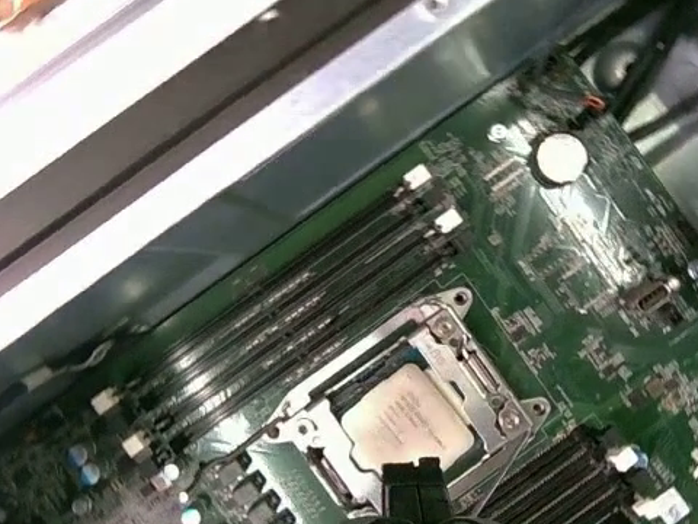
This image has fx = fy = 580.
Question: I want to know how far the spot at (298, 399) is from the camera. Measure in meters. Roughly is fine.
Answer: Depth: 0.24 meters.

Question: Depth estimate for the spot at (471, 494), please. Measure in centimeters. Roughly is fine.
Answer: 23 centimeters or so.

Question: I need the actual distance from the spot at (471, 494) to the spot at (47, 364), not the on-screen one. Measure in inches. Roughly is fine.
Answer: Somewhere around 7 inches.

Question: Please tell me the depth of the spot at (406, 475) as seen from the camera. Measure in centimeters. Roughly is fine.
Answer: 15 centimeters.

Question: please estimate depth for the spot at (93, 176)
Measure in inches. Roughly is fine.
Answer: Its depth is about 3 inches.

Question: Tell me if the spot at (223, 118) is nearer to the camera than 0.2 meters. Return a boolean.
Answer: True

